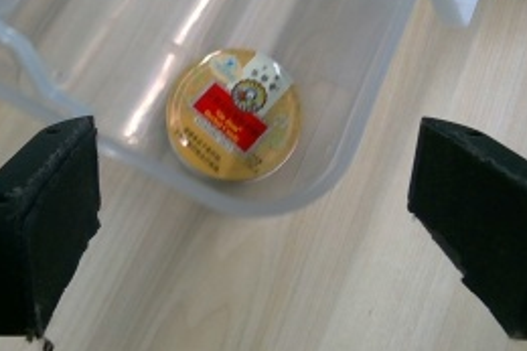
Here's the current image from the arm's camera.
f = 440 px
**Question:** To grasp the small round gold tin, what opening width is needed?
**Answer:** I'd say 0.068 metres.

